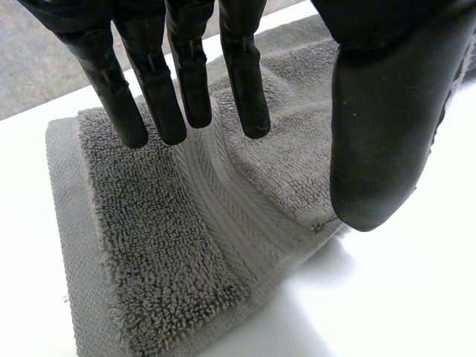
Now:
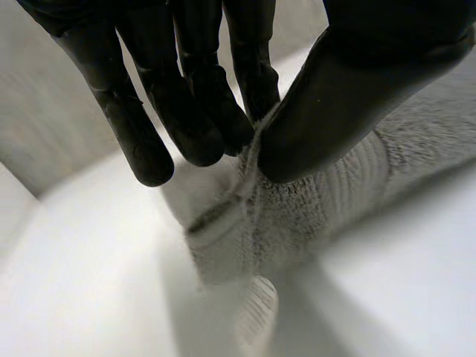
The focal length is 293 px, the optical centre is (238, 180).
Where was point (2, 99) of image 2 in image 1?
out of view
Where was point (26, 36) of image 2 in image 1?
out of view
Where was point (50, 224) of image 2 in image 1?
out of view
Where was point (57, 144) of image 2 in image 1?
out of view
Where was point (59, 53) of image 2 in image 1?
out of view
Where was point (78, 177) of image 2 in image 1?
out of view
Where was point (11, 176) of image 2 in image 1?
out of view
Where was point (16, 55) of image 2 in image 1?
out of view
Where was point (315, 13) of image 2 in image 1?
out of view
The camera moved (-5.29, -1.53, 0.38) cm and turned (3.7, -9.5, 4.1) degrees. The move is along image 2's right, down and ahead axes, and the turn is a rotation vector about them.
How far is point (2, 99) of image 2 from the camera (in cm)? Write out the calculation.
Same point in image 1: out of view, so can't triangulate
Depth ≈ 55.2 cm
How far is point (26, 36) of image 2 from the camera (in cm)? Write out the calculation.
Same point in image 1: out of view, so can't triangulate
Depth ≈ 53.3 cm
